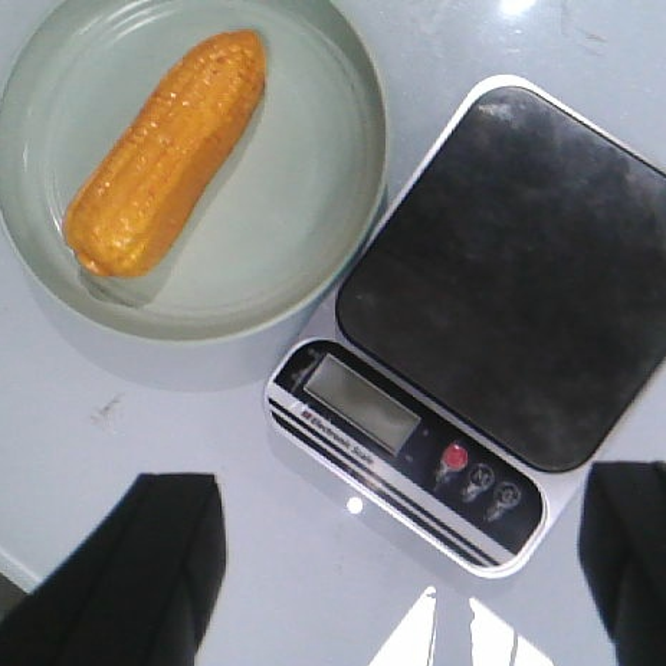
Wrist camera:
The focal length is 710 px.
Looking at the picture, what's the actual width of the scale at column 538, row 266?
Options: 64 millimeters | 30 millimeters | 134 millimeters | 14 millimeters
134 millimeters
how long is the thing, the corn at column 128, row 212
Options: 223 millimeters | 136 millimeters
136 millimeters
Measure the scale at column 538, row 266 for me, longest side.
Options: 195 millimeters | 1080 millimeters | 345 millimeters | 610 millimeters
195 millimeters
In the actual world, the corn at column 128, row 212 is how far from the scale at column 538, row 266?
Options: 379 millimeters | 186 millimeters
186 millimeters
